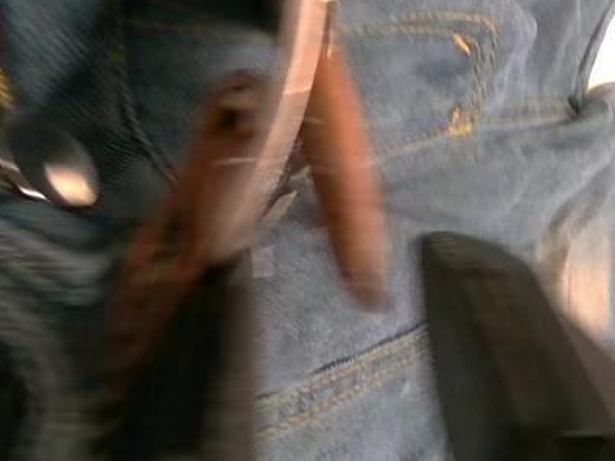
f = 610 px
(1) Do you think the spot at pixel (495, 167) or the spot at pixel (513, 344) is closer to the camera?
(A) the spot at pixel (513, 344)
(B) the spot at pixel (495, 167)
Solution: A
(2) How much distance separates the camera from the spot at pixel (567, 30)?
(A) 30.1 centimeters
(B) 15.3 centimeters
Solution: A
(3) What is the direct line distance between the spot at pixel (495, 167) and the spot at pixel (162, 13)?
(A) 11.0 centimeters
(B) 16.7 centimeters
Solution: B
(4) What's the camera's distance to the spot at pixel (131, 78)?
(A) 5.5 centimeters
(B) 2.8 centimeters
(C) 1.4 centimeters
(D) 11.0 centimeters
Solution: D
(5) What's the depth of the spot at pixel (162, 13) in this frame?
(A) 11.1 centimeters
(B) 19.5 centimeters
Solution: A
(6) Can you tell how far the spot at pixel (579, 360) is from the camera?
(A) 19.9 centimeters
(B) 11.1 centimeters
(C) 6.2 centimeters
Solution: C
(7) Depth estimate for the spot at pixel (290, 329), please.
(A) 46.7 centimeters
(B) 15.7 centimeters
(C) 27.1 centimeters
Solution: B
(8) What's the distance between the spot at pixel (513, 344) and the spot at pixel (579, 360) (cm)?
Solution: 0.7 centimeters
